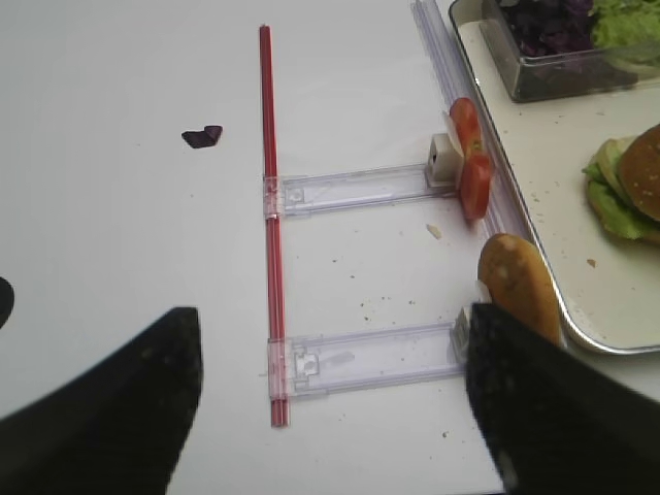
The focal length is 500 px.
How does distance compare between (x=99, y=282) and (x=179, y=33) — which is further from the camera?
(x=179, y=33)

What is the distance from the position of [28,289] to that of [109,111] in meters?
0.180

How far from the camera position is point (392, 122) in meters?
0.445

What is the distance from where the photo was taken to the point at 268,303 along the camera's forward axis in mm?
352

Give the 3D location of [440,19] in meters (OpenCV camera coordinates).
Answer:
(0.112, -0.210, 0.519)

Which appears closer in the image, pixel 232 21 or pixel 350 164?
pixel 350 164

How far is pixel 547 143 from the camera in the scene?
41.3 cm

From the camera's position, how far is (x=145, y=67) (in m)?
0.497

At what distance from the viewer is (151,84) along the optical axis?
48.5 cm

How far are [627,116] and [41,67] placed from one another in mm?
542

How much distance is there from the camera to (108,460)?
0.239ft

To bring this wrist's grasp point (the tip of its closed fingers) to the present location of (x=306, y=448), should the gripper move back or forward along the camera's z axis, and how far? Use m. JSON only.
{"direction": "forward", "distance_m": 0.180}

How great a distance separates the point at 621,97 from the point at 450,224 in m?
0.198

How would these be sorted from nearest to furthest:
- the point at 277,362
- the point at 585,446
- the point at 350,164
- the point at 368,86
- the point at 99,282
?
the point at 585,446 → the point at 277,362 → the point at 99,282 → the point at 350,164 → the point at 368,86

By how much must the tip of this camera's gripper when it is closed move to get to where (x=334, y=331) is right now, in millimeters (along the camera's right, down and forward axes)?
(1, 44, 218)

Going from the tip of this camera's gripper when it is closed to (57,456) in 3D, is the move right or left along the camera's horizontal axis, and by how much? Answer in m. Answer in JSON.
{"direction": "left", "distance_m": 0.033}

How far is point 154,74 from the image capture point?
1.610ft

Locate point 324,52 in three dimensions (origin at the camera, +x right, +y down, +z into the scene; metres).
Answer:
(-0.007, -0.169, 0.498)

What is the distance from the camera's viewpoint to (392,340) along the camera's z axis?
33.3 cm

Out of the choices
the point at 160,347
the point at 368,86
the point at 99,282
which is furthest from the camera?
the point at 368,86

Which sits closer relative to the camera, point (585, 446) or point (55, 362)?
point (585, 446)

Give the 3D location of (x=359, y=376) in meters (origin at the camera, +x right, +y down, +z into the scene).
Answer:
(0.018, 0.097, 0.321)

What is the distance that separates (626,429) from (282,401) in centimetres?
27.0

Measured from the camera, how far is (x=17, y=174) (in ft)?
1.413

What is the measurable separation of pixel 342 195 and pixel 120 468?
0.333 m

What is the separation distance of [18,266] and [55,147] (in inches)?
4.64

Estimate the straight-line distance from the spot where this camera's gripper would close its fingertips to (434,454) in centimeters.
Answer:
21.2
